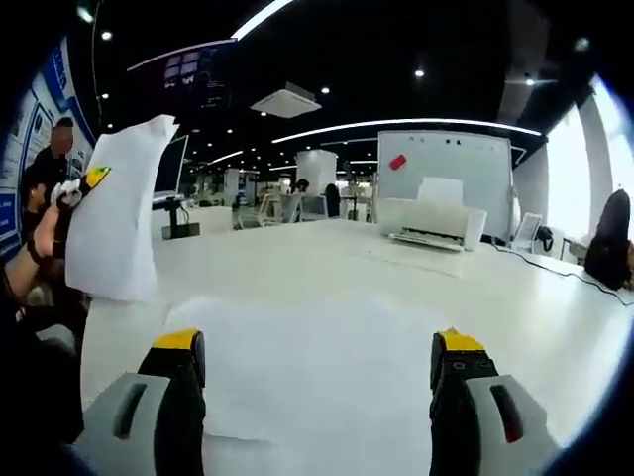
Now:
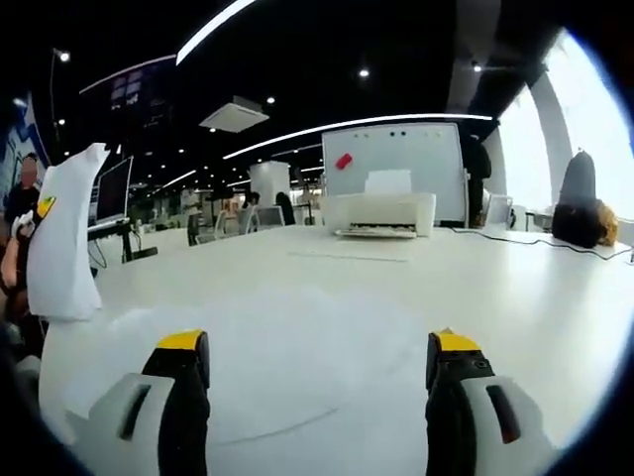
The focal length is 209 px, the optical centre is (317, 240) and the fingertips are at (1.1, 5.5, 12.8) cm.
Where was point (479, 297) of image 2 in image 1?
[514, 321]
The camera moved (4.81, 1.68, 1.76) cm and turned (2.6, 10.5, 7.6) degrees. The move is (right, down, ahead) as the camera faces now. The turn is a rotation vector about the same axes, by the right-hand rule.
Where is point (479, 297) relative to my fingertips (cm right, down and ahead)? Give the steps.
In image 1: (514, 321)
Lens distortion: too large to triangulate
Depth ~ 19.9 cm
Right of the camera ~ 20.7 cm
Down from the camera ~ 7.3 cm
From the fingertips = (right, down, depth) - fingertips = (20.7, 7.3, 19.9) - (1.1, 5.5, 12.8) = (19.6, 1.8, 7.1) cm
Between the fingers? no
